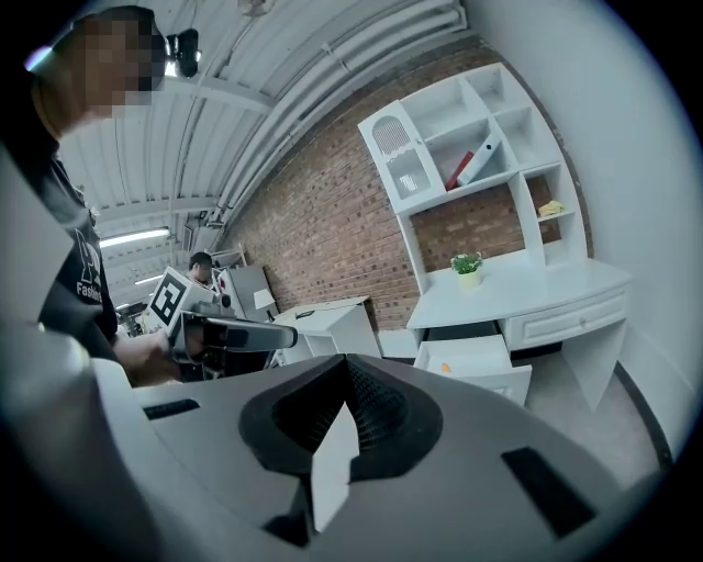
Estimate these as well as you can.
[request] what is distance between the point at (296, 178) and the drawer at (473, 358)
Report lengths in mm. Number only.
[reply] 2093
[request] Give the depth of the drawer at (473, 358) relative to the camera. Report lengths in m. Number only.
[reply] 0.552
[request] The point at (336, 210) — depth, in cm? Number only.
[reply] 147.7
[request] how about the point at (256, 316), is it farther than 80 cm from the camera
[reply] yep
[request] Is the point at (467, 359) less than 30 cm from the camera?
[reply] nope
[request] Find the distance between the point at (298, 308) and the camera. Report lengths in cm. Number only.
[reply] 189.9
